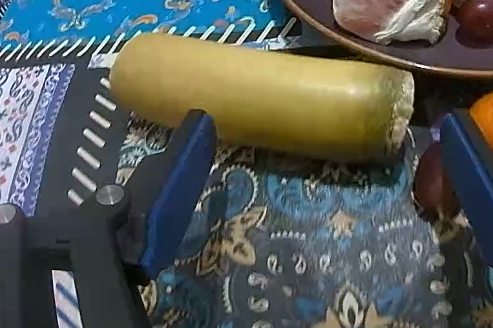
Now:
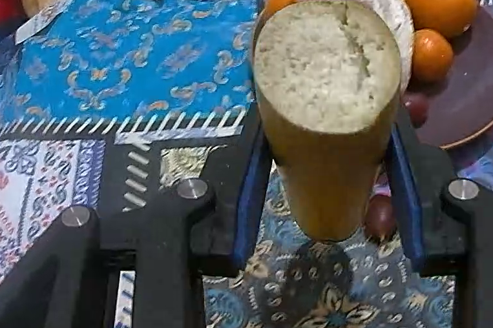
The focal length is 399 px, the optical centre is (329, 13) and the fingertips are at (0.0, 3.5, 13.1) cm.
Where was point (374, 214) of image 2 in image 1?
[427, 177]
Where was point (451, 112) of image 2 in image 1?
out of view
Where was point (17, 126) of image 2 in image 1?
out of view
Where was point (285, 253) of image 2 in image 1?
[285, 228]
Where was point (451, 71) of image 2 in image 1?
out of view
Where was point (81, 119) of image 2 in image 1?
[57, 41]
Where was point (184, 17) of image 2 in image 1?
out of view
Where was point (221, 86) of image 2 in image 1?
out of view
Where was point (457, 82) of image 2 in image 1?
out of view
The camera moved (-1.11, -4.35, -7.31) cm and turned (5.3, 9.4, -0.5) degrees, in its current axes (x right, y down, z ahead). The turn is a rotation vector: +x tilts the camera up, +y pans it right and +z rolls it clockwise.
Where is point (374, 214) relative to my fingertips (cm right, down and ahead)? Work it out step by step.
In image 1: (427, 177)
Lens distortion: too large to triangulate
Depth by eye ≈ 19.2 cm
Right of the camera ≈ 2.4 cm
Down from the camera ≈ 10.7 cm
From the fingertips = (right, down, depth) - fingertips = (2.4, 10.7, 19.2) - (0.0, 3.5, 13.1) = (2.4, 7.2, 6.1) cm
Is that point where the fingertips would close? no
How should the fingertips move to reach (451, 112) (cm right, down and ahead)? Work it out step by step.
In image 1: out of view, so can't triangulate
Depth by eye ≈ 25.2 cm
Right of the camera ≈ 8.1 cm
Down from the camera ≈ 6.6 cm
From the fingertips = (right, down, depth) - fingertips = (8.1, 6.6, 25.2) - (0.0, 3.5, 13.1) = (8.1, 3.1, 12.1) cm
Is that point where the fingertips would close? no
